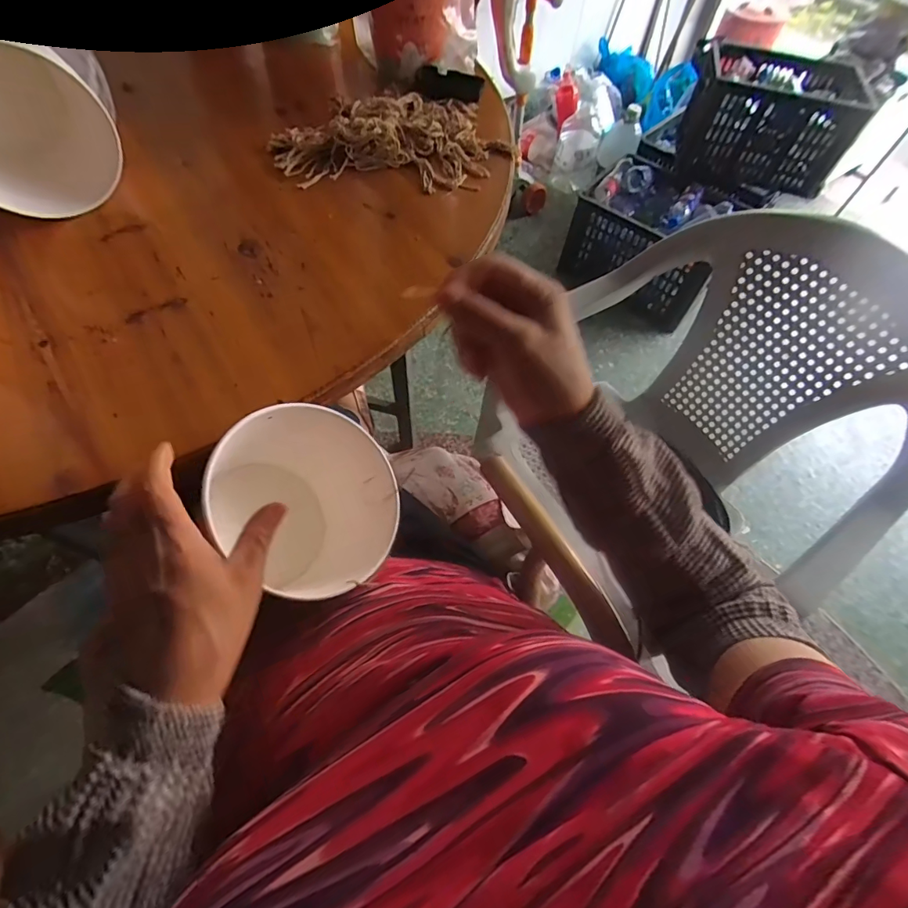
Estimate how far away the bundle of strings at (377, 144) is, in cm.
65.0
